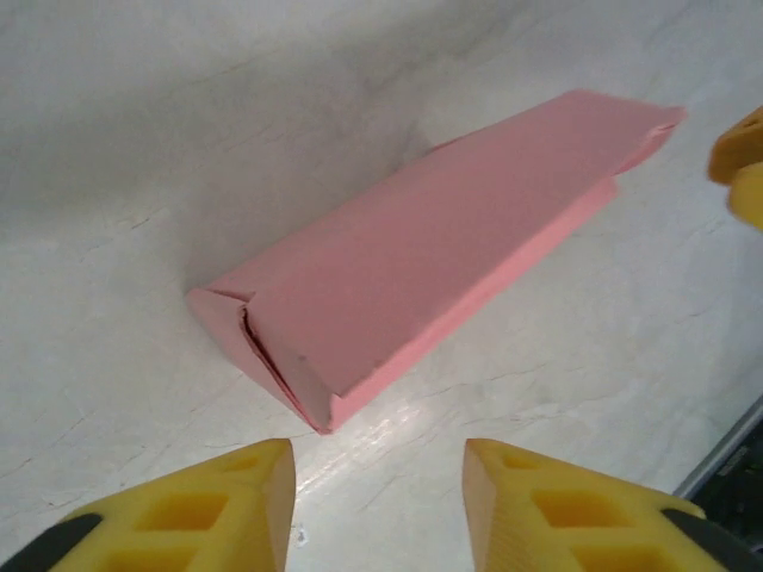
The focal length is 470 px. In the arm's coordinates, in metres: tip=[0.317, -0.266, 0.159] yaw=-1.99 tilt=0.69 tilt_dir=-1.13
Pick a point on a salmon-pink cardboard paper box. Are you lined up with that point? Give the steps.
Salmon-pink cardboard paper box: pixel (324, 318)
Going straight down, the gripper lands at: (232, 377)
Gap right in the picture ≈ -0.003 m
Gap up in the picture ≈ 0.029 m
Picture right, in the arm's axes = (cos(yaw), sin(yaw)) = (cos(-1.99), sin(-1.99)) = (-0.407, -0.913)
Picture up, in the arm's axes = (-sin(yaw), cos(yaw)) = (0.913, -0.407)
Move = gap right · picture right + gap up · picture up = -0.003 · (-0.407, -0.913) + 0.029 · (0.913, -0.407) = (0.028, -0.009) m
New position = tip + move = (0.317, -0.266) + (0.028, -0.009) = (0.345, -0.275) m
Distance to move = √(0.028² + (-0.009)²) = 0.029 m
Lined up (within 0.02 m)? 0.029 ≥ 0.02, so no
